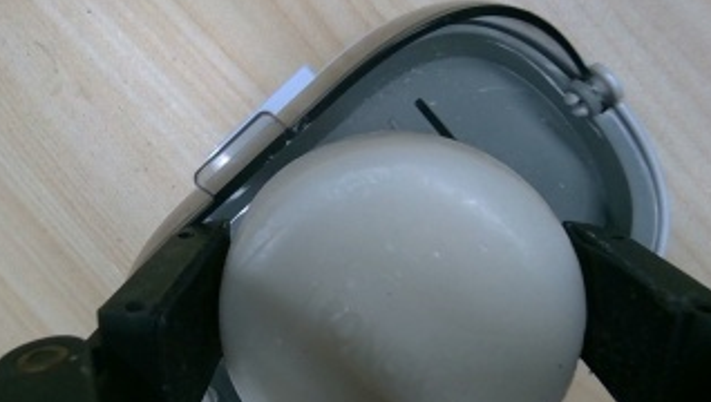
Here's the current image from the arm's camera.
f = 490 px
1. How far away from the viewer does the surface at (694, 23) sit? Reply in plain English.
The depth at the surface at (694, 23) is 14.4 centimeters.
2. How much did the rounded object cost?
Can't tell from a photo.
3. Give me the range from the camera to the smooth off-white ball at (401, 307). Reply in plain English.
Along the camera's viewing axis, the smooth off-white ball at (401, 307) is 7.2 centimeters out.
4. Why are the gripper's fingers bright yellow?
The gripper's fingers aren't yellow; they're black.
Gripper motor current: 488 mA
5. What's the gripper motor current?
488 mA
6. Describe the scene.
A black two-fingered gripper has a smooth, rounded, off-white object between its fingers. Behind it is a grey, shallow container with a rounded end and a wire loop on its side. They are over a pale surface with a wood grain.
